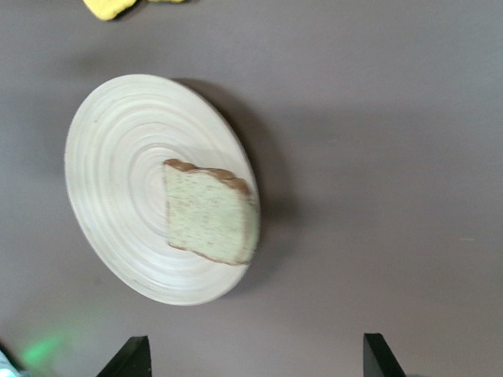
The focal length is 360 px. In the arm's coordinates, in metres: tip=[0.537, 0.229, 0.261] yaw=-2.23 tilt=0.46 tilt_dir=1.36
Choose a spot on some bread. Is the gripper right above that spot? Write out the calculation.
Bread: at (213, 216)
Going straight down, the gripper lands at: (367, 195)
Gap right in the image ≈ -0.169 m
Gap up in the image ≈ -0.031 m
Image right, in the arm's axes = (cos(yaw), sin(yaw)) = (cos(-2.23), sin(-2.23)) = (-0.612, -0.790)
Image up, in the arm's axes = (-sin(yaw), cos(yaw)) = (0.790, -0.612)
Move = gap right × image right + gap up × image up = -0.169 × (-0.612, -0.790) + (-0.031) × (0.790, -0.612) = (0.079, 0.152) m
Target = tip + move = (0.537, 0.229) + (0.079, 0.152) = (0.616, 0.381) m
Length of the move = √(0.079² + 0.152²) = 0.171 m
Lined up (within 0.02 m)? 0.171 ≥ 0.02, so no
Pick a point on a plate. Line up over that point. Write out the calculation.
Plate: at (138, 121)
Going straight down, the gripper lands at: (367, 195)
Gap right in the image ≈ -0.286 m
Gap up in the image ≈ 0.076 m
Image right, in the arm's axes = (cos(yaw), sin(yaw)) = (cos(-2.23), sin(-2.23)) = (-0.612, -0.790)
Image up, in the arm's axes = (-sin(yaw), cos(yaw)) = (0.790, -0.612)
Move = gap right × image right + gap up × image up = -0.286 × (-0.612, -0.790) + 0.076 × (0.790, -0.612) = (0.235, 0.179) m
Target = tip + move = (0.537, 0.229) + (0.235, 0.179) = (0.772, 0.408) m
Length of the move = √(0.235² + 0.179²) = 0.295 m
Lined up to begin with (within 0.02 m)? 0.295 ≥ 0.02, so no
